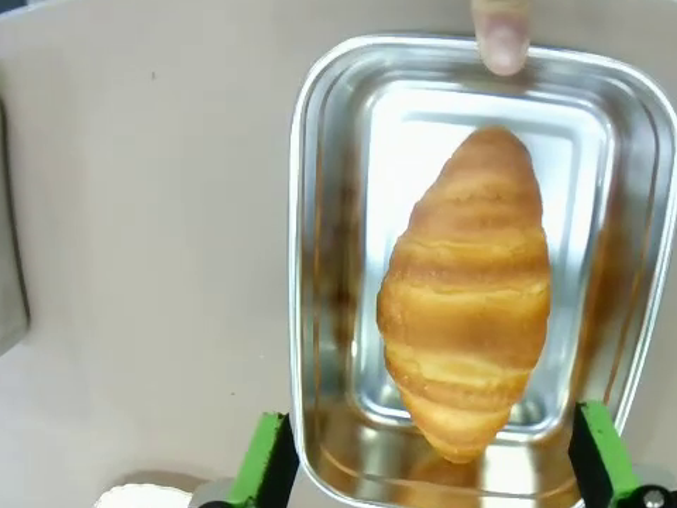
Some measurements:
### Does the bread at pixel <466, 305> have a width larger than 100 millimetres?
no

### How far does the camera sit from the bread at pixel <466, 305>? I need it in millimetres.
180 millimetres

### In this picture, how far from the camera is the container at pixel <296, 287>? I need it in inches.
6.9 inches

